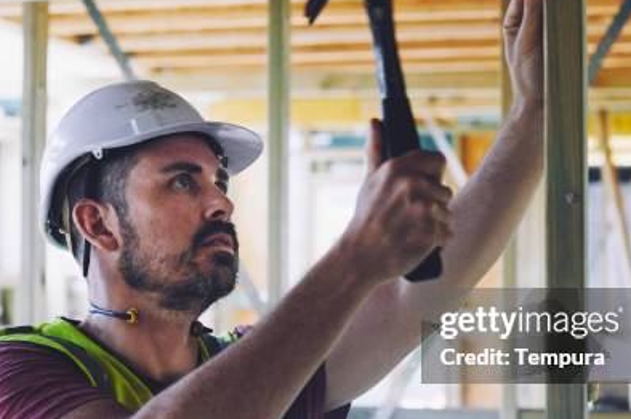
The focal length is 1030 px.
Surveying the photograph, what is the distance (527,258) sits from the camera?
8.16 meters

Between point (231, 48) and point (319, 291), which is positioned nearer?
point (319, 291)

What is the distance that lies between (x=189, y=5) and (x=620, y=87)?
2917 millimetres

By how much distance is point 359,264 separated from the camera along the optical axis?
1.13 metres

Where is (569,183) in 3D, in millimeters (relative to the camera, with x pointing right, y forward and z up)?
(273, 1105, 28)

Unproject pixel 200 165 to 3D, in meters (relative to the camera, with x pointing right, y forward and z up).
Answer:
(-0.20, 1.81, 0.08)

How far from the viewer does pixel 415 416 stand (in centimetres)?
348

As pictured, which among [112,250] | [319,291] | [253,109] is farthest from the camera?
[253,109]

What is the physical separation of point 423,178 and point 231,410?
0.35 m

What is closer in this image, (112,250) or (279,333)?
(279,333)

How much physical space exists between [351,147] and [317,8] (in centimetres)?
845

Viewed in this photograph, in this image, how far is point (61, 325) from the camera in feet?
5.79

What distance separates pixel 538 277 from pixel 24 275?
507cm

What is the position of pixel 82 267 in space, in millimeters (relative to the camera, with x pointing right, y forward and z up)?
(-434, 1924, -109)

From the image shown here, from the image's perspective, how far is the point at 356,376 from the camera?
1883 mm

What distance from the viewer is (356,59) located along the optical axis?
6572 mm

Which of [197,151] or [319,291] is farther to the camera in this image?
[197,151]

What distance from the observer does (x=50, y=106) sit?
8.53m

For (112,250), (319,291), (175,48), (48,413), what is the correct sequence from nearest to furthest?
(319,291), (48,413), (112,250), (175,48)

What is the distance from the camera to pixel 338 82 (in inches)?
260

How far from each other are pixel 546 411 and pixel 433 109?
6.44 metres

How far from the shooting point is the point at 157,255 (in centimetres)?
176

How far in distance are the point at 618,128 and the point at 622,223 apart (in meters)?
1.85
